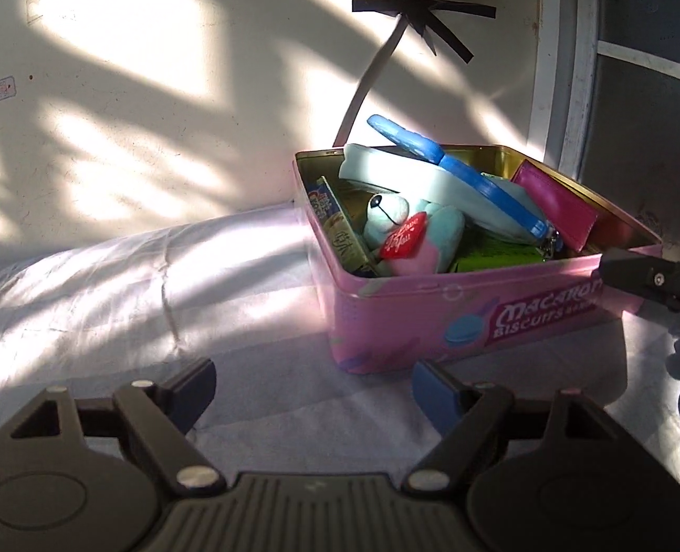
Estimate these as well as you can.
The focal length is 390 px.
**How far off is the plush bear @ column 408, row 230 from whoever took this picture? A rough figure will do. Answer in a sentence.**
The camera sees the plush bear @ column 408, row 230 at a depth of 293 millimetres.

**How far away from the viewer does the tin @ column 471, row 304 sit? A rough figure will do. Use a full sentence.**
The distance between the camera and the tin @ column 471, row 304 comes out to 228 millimetres.

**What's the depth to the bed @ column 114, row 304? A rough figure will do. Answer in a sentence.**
The bed @ column 114, row 304 has a depth from the camera of 303 millimetres.

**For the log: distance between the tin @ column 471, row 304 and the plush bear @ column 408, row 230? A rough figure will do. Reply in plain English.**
Straight-line distance, the tin @ column 471, row 304 to the plush bear @ column 408, row 230: 87 millimetres.

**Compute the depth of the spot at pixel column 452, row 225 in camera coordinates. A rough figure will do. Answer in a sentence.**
In this image, the depth of the spot at pixel column 452, row 225 is roughly 279 millimetres.

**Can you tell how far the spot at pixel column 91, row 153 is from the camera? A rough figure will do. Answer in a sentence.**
The estimated depth of the spot at pixel column 91, row 153 from the camera is 360 millimetres.

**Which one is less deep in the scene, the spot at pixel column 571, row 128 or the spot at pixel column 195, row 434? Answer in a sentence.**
Of the two, the spot at pixel column 571, row 128 and the spot at pixel column 195, row 434, the one nearest the camera is the spot at pixel column 195, row 434.

